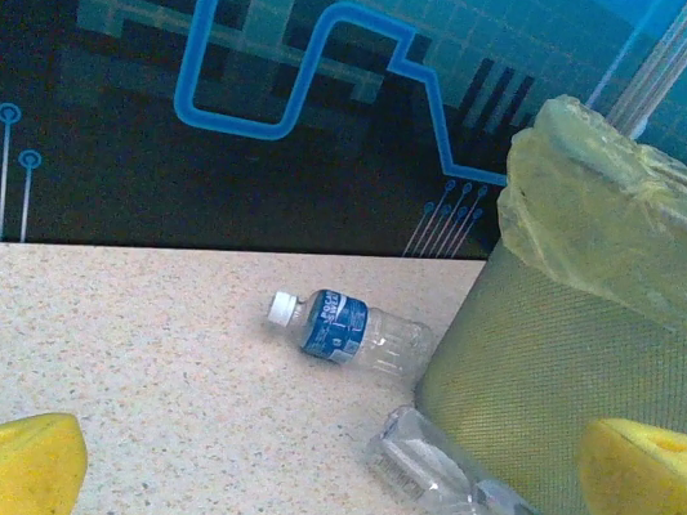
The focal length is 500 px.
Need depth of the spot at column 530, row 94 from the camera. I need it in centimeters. The spot at column 530, row 94 sits about 68.8cm away.
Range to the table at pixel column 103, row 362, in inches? I'd estimate 15.3in.
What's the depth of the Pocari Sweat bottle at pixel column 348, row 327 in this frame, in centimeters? Close to 47.0cm.
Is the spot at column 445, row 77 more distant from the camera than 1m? No
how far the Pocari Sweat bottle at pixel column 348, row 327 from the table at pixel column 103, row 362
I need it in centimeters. ~21.2cm
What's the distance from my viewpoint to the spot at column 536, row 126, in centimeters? Approximately 37.0cm.
